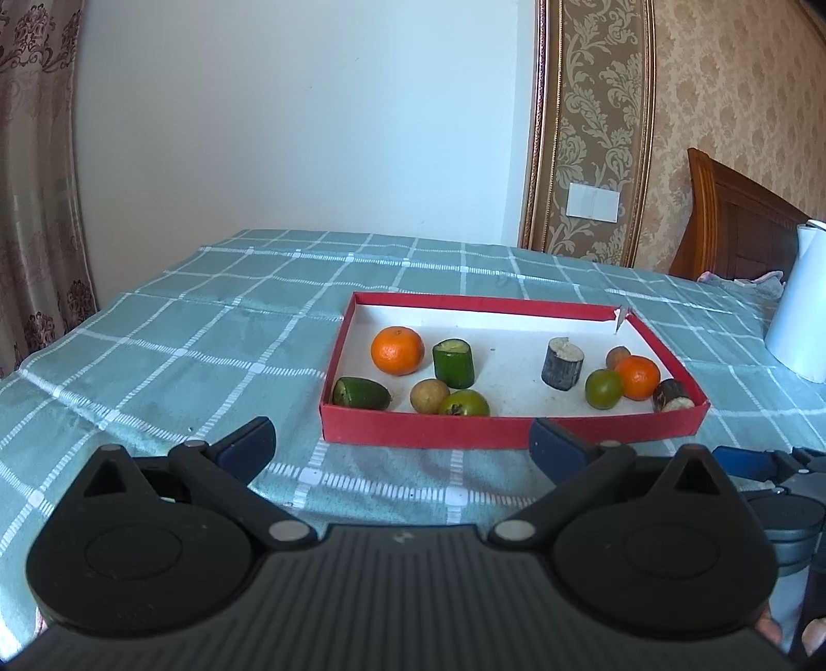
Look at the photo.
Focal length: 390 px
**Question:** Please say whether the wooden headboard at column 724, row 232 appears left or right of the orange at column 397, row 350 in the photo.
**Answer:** Right.

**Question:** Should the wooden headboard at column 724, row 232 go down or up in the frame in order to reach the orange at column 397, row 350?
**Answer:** Down.

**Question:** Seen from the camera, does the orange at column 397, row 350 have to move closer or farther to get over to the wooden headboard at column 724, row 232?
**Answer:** Farther.

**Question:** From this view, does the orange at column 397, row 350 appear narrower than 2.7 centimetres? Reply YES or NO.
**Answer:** NO.

